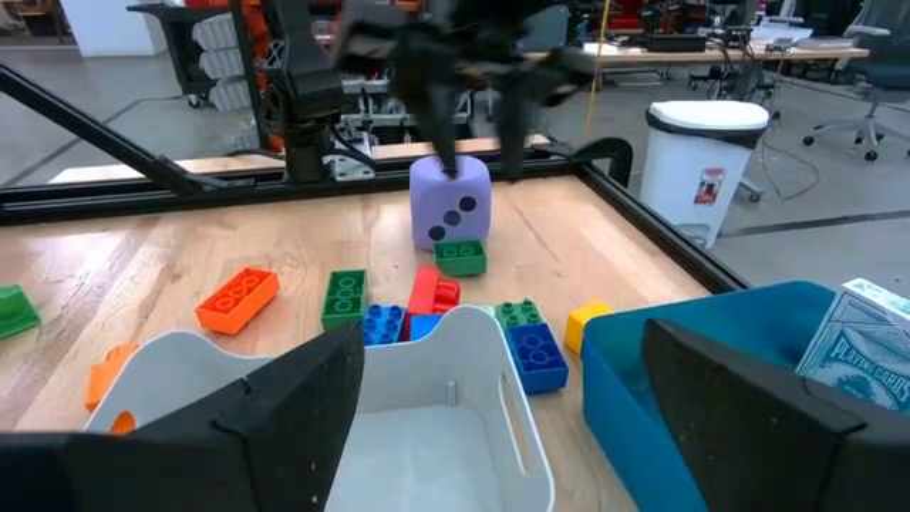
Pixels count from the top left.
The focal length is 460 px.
For the tool tip to get to the teal-printed playing-card box @ x=858, y=353, move it 22.2 cm to the right, 8.9 cm down and 13.3 cm forward.
To face the blue brick @ x=542, y=367 head-on, the hand should translate 4.7 cm to the right and 12.5 cm down.
The purple die @ x=450, y=204 sits 34.3 cm from the gripper's fingertips.
The green brick @ x=459, y=256 sits 33.3 cm from the gripper's fingertips.
The blue brick @ x=542, y=367 lies ahead of the gripper tips, along the gripper axis, by 17.3 cm.
